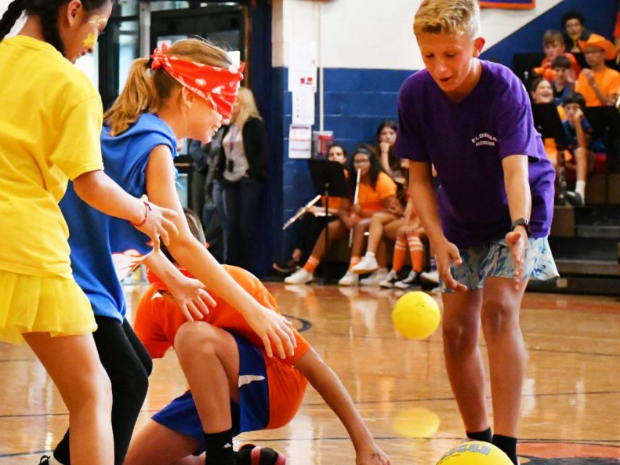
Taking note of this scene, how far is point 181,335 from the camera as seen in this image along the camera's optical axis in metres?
4.05

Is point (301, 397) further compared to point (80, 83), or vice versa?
point (301, 397)

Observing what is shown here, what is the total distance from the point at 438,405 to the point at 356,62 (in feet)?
29.8

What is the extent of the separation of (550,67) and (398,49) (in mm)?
1609

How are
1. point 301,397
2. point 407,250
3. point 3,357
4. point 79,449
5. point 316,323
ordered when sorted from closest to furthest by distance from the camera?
point 79,449 < point 301,397 < point 3,357 < point 316,323 < point 407,250

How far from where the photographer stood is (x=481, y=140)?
4.34 meters

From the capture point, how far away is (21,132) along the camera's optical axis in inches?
120

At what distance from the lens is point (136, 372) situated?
3.59m

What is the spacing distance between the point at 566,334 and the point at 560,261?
4291 millimetres

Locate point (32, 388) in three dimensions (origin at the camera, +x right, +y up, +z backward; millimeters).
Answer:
(-1182, -665, -6231)

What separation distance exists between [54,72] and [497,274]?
170 centimetres

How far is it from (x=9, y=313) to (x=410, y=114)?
182cm

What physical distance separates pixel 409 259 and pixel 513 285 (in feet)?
31.3

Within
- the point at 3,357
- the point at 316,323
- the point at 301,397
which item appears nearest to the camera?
the point at 301,397

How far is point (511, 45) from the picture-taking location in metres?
15.3

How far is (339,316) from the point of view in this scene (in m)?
10.2

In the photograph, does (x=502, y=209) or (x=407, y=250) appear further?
(x=407, y=250)

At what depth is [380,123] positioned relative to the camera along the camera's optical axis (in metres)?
14.6

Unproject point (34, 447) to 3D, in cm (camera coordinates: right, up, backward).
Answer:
(-90, -70, -477)

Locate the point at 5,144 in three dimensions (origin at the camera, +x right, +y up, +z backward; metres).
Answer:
(-0.64, 0.18, -3.07)

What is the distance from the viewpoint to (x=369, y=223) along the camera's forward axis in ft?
45.0

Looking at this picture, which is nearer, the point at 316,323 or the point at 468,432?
the point at 468,432

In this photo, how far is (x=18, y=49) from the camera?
10.3ft
